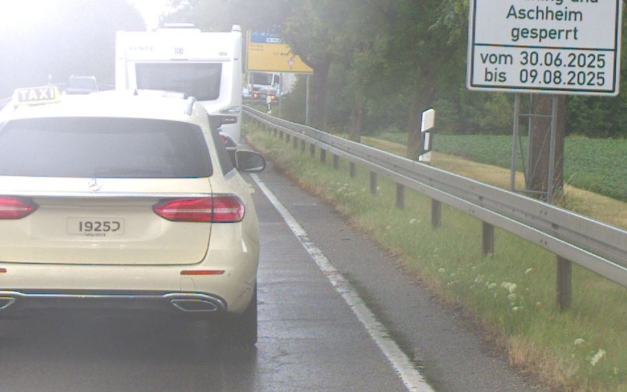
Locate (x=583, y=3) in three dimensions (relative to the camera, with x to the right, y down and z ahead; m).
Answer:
(3.55, -2.51, 29.94)

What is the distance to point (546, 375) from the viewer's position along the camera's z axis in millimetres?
12048

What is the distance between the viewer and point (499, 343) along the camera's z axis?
45.0ft

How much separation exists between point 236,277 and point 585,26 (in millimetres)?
18483

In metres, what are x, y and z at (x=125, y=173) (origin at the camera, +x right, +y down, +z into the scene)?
(-1.01, -0.12, 12.14)

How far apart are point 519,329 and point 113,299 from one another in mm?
2870

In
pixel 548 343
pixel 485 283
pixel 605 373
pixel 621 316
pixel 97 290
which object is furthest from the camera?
pixel 485 283

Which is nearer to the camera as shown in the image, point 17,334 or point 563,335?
point 17,334

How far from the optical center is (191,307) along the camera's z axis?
1210cm

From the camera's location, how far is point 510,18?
98.2 feet

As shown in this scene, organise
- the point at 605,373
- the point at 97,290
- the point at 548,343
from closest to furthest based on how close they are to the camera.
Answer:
the point at 605,373
the point at 97,290
the point at 548,343

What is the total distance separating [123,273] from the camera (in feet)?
39.8

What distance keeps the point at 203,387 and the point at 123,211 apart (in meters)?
1.07

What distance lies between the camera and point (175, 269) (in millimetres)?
12196

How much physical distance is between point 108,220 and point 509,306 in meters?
3.70

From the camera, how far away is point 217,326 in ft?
40.8

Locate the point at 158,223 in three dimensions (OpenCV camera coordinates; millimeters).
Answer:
(-827, 142, 12034)

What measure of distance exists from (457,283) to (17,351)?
17.2 ft

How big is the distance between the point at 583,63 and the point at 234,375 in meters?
18.4

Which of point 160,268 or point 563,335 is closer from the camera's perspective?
point 160,268

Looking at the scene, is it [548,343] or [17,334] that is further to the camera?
[548,343]

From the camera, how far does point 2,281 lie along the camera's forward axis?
39.5ft

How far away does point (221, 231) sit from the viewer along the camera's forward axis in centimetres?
1221
